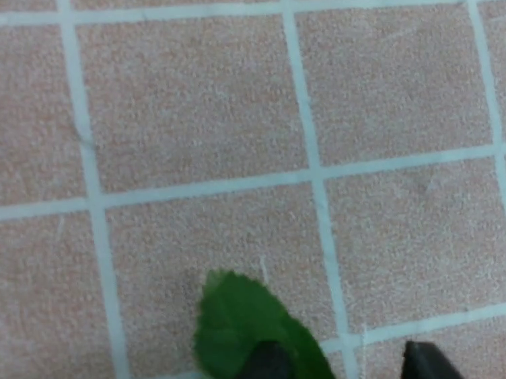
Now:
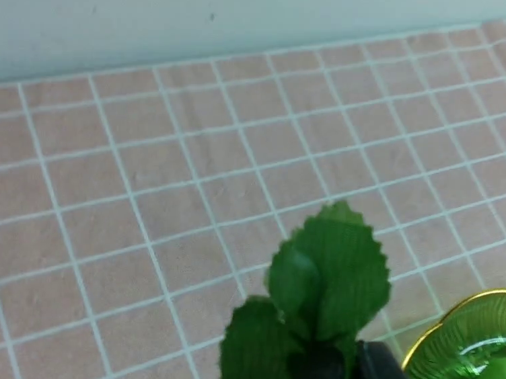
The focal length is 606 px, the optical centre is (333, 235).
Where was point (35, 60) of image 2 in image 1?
out of view
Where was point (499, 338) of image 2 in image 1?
out of view
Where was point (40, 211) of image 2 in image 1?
out of view
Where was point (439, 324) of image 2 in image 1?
out of view
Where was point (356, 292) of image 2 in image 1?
moved
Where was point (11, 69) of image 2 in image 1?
out of view
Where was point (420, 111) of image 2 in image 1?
out of view
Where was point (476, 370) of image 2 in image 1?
out of view
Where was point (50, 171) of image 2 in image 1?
out of view
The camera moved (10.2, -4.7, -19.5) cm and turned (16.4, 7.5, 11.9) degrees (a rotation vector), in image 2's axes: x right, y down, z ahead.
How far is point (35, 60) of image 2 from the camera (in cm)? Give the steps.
Match in image 1: out of view, so can't triangulate
Estimated depth ≈ 40.7 cm
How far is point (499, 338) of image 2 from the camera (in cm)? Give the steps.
Match in image 1: out of view, so can't triangulate
Estimated depth ≈ 42.6 cm
